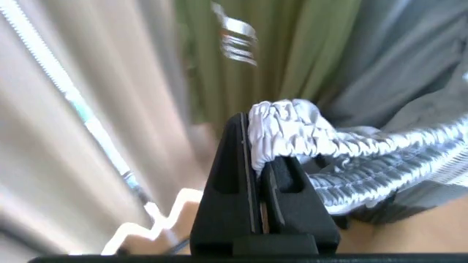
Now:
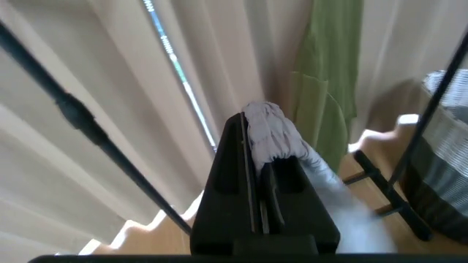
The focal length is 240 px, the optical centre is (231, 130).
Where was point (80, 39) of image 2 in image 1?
out of view
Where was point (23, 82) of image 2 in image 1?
out of view
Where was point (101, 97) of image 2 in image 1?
out of view
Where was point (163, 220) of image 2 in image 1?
out of view
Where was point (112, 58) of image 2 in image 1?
out of view
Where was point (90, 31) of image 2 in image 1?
out of view
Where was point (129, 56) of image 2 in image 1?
out of view
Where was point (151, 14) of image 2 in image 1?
out of view
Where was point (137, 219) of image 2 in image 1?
out of view
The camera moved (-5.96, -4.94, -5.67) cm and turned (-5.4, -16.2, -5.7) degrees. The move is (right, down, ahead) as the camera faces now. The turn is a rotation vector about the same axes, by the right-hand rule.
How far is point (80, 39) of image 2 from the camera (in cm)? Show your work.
Match in image 1: out of view, so can't triangulate
Depth by eye ≈ 48.3 cm
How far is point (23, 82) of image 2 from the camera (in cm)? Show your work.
Match in image 1: out of view, so can't triangulate
Depth by eye ≈ 50.7 cm
